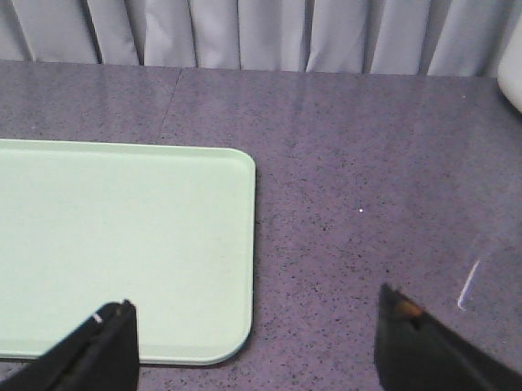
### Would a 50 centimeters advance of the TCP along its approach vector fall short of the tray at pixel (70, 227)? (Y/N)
N.

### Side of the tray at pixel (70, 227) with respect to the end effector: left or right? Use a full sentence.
To reach the tray at pixel (70, 227), the hand has to go left.

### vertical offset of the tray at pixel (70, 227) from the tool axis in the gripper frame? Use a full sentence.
The up/down offset of the tray at pixel (70, 227) from the tool axis, in the gripper frame, is 9.2 centimeters down.

